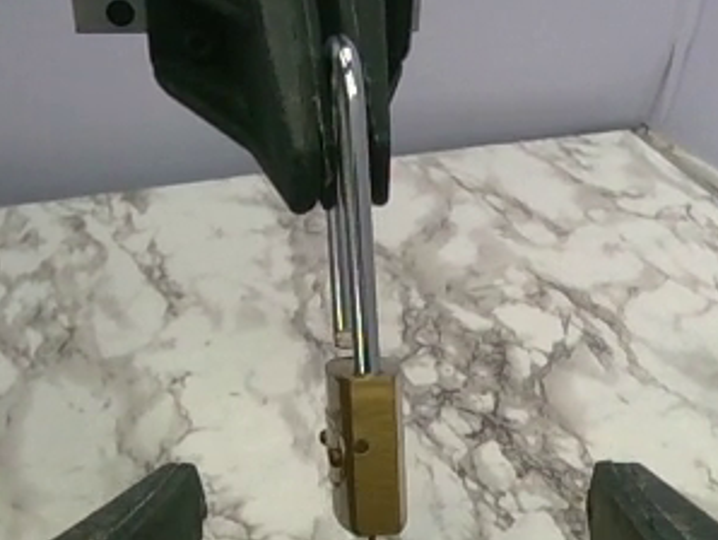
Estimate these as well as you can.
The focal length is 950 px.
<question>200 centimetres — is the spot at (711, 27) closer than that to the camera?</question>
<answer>Yes</answer>
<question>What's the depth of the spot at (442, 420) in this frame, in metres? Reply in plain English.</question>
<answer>Seen from the camera, the spot at (442, 420) lies at a depth of 0.566 metres.</answer>
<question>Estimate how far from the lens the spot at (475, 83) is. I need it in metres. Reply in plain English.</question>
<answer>In camera coordinates, the spot at (475, 83) has a depth of 0.887 metres.</answer>
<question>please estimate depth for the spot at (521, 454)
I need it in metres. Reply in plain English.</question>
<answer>The spot at (521, 454) lies at roughly 0.542 metres from the camera.</answer>
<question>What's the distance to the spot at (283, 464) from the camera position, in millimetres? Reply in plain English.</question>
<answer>Measured from the camera, the spot at (283, 464) is 533 millimetres away.</answer>
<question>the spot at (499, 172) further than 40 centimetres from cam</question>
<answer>Yes</answer>
